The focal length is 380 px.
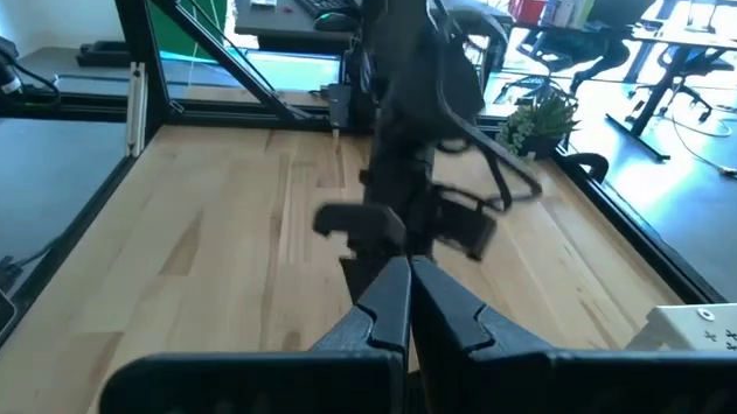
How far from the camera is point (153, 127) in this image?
65.8 cm

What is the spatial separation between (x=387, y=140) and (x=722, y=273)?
98.53 inches

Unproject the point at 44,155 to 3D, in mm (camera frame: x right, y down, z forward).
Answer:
(-485, -77, 569)

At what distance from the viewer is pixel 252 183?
565mm

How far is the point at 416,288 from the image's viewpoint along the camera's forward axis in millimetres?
86

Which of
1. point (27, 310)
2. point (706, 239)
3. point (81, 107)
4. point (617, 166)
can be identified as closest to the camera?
point (27, 310)

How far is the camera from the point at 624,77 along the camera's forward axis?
372.3cm

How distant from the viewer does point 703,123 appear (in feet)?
11.45

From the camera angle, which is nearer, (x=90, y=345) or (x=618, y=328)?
(x=90, y=345)

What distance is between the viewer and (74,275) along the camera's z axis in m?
0.40

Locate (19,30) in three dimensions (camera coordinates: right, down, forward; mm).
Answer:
(-2602, -1314, 2846)

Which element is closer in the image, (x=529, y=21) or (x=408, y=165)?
(x=408, y=165)

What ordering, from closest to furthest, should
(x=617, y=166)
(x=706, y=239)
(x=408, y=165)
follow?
(x=408, y=165), (x=706, y=239), (x=617, y=166)

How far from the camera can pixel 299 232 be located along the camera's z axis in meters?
0.49

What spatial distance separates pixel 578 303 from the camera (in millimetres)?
443

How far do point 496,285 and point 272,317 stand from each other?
0.26 metres

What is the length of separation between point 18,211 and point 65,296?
0.575ft

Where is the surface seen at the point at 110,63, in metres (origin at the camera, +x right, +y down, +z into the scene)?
(-2.023, -1.126, 2.968)

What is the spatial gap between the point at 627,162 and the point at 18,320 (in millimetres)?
3403

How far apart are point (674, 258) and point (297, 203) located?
523 millimetres

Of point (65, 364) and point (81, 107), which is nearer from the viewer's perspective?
point (65, 364)

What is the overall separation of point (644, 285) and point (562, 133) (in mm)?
306

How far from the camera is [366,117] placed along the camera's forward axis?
0.71 m
